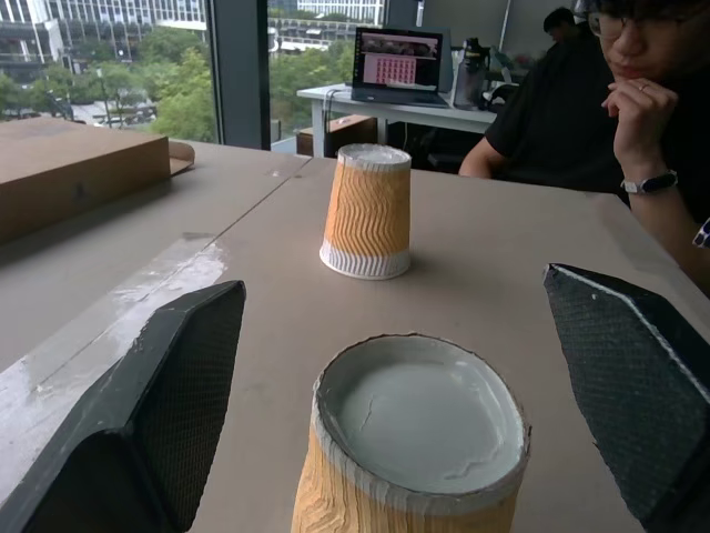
depth of the spot at x=673, y=495 - 6.2 centimetres.
the spot at x=479, y=51 depth (from camera) - 128.0 centimetres.
the spot at x=448, y=440 camera range - 10.4 centimetres.
sensor-to-spot at x=354, y=233 distance - 31.2 centimetres.
closest to lens, the spot at x=334, y=478 or the spot at x=649, y=365 - The spot at x=649, y=365.
the spot at x=366, y=495 camera distance - 9.5 centimetres.
measured distance the spot at x=366, y=495 to the spot at x=479, y=51 - 141.6 centimetres.
